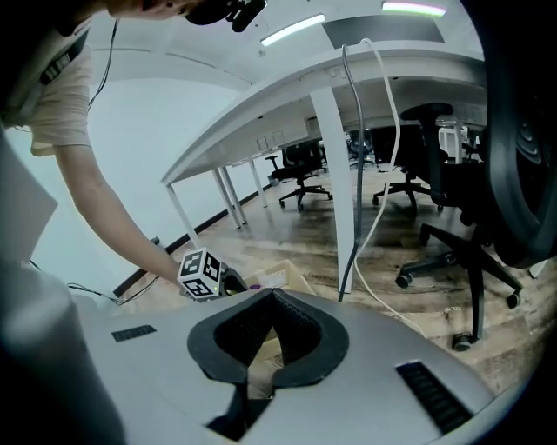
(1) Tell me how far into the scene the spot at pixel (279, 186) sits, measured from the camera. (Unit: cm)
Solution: 303.1
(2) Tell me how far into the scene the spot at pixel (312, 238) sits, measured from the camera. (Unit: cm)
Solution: 91.7
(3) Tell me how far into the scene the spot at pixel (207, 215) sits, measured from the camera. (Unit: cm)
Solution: 188.3
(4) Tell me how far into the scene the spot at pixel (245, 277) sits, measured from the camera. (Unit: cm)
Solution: 53.5
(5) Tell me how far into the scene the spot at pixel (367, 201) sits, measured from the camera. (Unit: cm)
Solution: 116.5
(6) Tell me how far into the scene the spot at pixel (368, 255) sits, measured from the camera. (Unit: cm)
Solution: 61.9
